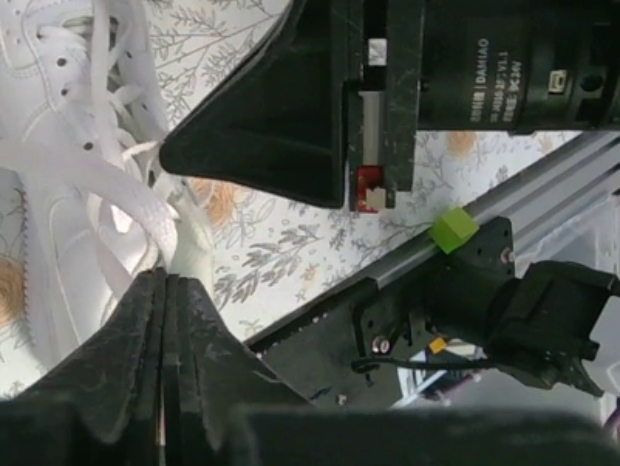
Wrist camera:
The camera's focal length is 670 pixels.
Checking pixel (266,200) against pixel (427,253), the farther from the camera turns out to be pixel (427,253).
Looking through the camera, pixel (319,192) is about 26 cm away.
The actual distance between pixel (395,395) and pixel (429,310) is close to 8 cm.
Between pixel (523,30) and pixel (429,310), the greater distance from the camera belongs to pixel (429,310).
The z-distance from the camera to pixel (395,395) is 60 cm.
